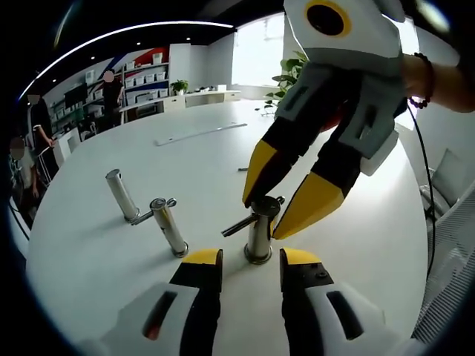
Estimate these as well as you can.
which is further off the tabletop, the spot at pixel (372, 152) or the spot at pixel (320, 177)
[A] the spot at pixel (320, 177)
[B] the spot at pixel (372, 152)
B
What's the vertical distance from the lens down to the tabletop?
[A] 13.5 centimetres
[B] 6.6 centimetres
A
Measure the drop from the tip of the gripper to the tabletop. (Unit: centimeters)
2.2 centimetres
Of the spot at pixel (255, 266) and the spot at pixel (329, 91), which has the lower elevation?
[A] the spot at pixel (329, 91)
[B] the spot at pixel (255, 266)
B
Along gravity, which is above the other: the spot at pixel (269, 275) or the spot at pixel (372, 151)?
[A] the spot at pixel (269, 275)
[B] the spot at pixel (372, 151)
B
